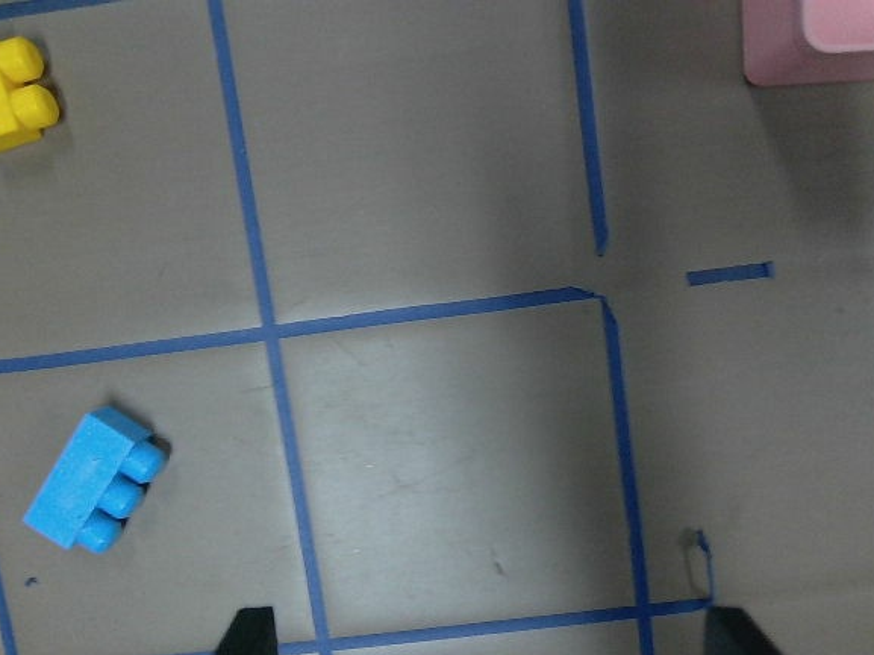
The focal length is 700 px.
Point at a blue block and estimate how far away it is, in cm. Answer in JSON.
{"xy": [91, 492], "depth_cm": 48.5}
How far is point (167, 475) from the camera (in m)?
0.514
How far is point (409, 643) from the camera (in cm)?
52.6
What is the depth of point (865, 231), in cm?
48.2
